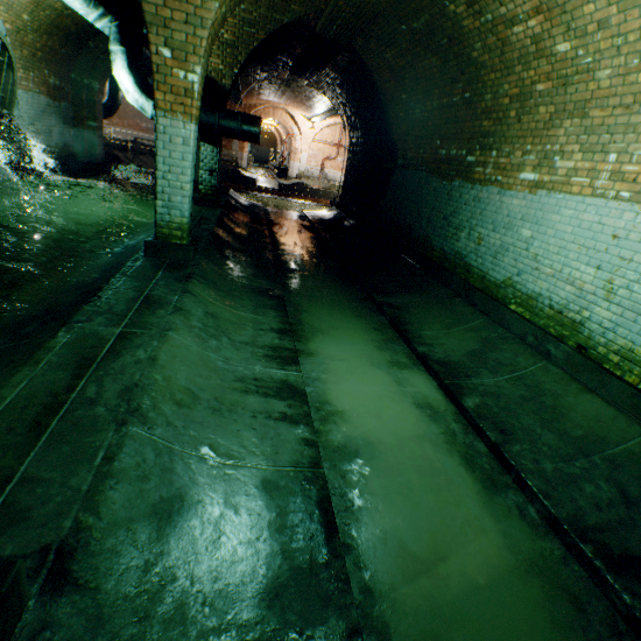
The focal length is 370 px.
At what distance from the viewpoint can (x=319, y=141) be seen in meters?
27.5

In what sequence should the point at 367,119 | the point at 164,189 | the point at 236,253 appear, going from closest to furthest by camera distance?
1. the point at 164,189
2. the point at 236,253
3. the point at 367,119

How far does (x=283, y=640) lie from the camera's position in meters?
1.75

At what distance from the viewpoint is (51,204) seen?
28.8ft

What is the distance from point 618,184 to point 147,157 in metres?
26.7

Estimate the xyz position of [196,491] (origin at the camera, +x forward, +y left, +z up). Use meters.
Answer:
(2.24, 0.72, -0.99)

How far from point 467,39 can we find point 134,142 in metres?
26.4

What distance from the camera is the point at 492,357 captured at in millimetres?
4731

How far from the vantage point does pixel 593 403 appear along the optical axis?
12.1 ft

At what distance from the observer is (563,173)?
4511 millimetres

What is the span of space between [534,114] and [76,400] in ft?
20.1

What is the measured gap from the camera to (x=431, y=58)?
670cm

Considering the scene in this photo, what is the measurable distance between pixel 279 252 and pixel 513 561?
738 cm

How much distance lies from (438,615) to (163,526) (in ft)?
5.11

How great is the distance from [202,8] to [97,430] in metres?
4.50

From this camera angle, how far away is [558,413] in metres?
3.74

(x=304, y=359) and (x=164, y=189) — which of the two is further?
(x=164, y=189)

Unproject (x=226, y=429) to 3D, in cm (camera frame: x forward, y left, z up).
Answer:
(283, 69, -80)

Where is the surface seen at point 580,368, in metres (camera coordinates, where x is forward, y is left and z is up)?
(4.05, -2.89, -0.53)

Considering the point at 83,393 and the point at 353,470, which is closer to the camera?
the point at 83,393

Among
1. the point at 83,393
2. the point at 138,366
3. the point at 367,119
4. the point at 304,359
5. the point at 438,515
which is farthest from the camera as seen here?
the point at 367,119

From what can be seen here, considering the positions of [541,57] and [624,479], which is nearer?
[624,479]

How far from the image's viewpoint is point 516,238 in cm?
527
